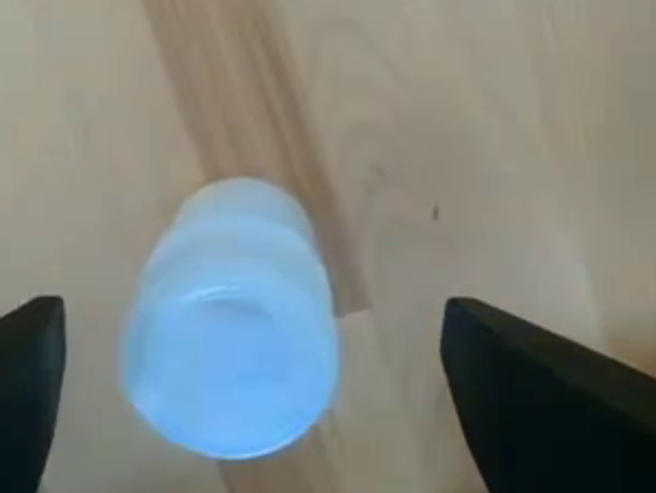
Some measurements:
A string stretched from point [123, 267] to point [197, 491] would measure 6.1 centimetres.
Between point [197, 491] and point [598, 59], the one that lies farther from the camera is point [197, 491].
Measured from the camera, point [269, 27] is 14.6 centimetres away.
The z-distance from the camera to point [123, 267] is 15.9 centimetres.
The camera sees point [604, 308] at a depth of 16.9 centimetres.
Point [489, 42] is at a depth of 15.0 centimetres.
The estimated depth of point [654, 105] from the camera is 15.7 centimetres.
